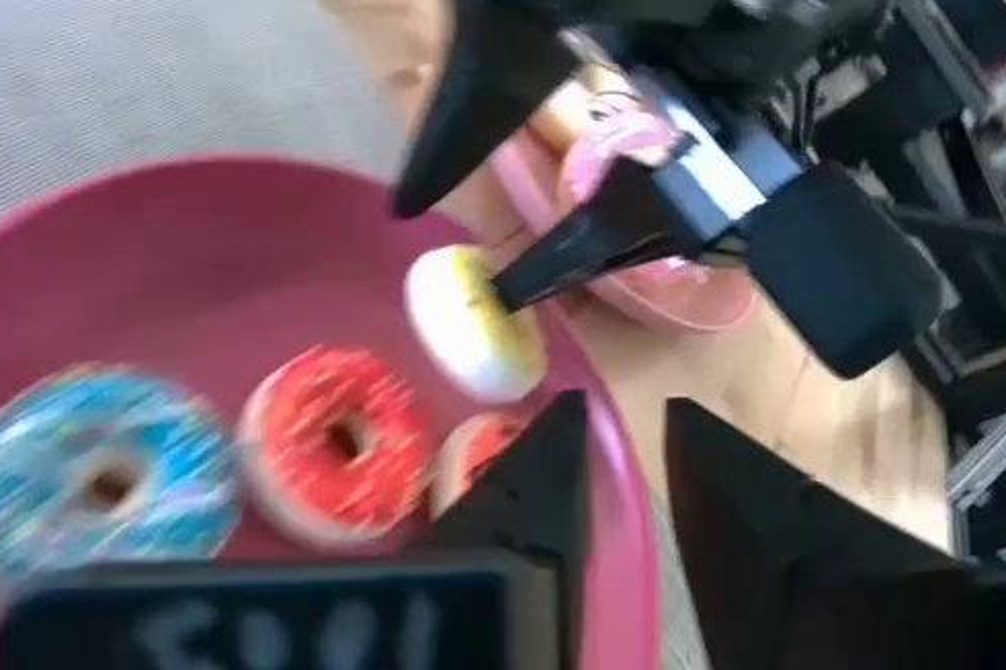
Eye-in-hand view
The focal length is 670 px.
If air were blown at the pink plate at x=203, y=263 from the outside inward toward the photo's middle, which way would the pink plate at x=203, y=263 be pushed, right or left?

Right

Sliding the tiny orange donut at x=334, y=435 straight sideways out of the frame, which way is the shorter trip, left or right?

Left

